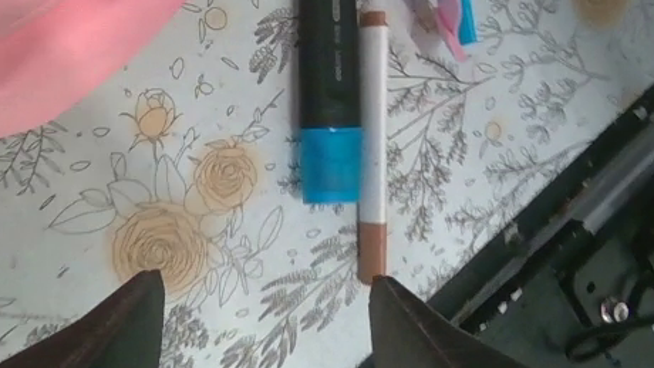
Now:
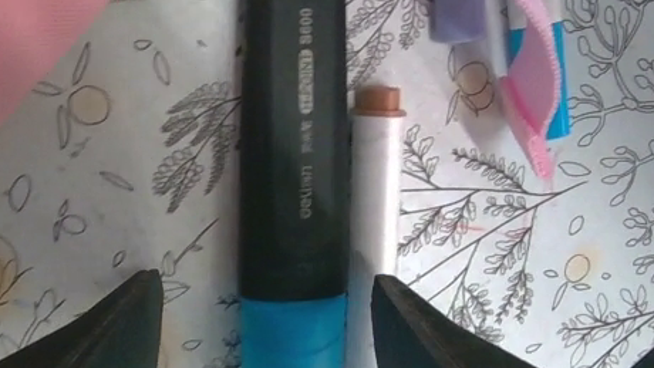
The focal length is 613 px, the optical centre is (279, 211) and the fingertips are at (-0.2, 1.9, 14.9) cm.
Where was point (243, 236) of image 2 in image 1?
[300, 98]
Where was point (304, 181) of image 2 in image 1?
[337, 59]
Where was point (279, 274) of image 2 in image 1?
[323, 113]
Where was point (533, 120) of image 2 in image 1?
[454, 32]
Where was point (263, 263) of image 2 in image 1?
[314, 106]
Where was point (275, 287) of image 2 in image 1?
[321, 122]
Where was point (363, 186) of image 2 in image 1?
[367, 68]
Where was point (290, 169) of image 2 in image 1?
[329, 51]
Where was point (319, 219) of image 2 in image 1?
[345, 83]
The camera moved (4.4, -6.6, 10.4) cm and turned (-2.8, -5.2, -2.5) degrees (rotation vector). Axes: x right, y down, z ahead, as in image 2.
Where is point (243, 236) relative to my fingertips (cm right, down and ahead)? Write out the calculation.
Same point in image 1: (300, 98)
Lens distortion: small
With the camera's turn undone = (300, 98) rotated by (2.8, 5.2, 2.5) degrees = (362, 68)
Parallax in y = 68 − 236 = -168 px
Pixels from centre = 68 − 211 = -143 px
Depth = (focal length × move down − pixels from centre × move ahead) ÷ parallax = (613 × (-6.6) − (-143) × 10.4) ÷ (-168) = (-4045.8 − (-1487.2)) ÷ (-168) = -2558.6 ÷ (-168) = 15.2 cm
Right of the camera = (x − centre x) × depth ÷ focal length = (243 − 279) × 15.2 ÷ 613 = -0.9 cm
Down from the camera = (y − centre y) × depth ÷ focal length = (236 − 211) × 15.2 ÷ 613 = 0.6 cm
Offset = (right, down, depth) − fingertips = (-0.9, 0.6, 15.2) − (-0.2, 1.9, 14.9) = (-0.7, -1.3, 0.3) cm
Would the fingertips close on that exact spot? maybe
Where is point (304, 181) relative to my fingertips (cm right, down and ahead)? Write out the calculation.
Same point in image 1: (337, 59)
Lens distortion: small
With the camera's turn undone = (337, 59) rotated by (2.8, 5.2, 2.5) degrees = (402, 28)
Parallax in y = 28 − 181 = -153 px
Pixels from centre = 28 − 211 = -183 px
Depth = (focal length × move down − pixels from centre × move ahead) ÷ parallax = (613 × (-6.6) − (-183) × 10.4) ÷ (-153) = (-4045.8 − (-1903.2)) ÷ (-153) = -2142.6 ÷ (-153) = 14.0 cm
Right of the camera = (x − centre x) × depth ÷ focal length = (304 − 279) × 14.0 ÷ 613 = 0.6 cm
Down from the camera = (y − centre y) × depth ÷ focal length = (181 − 211) × 14.0 ÷ 613 = -0.7 cm
Offset = (right, down, depth) − fingertips = (0.6, -0.7, 14.0) − (-0.2, 1.9, 14.9) = (0.8, -2.6, -0.9) cm
Would the fingertips close on that exact spot? no
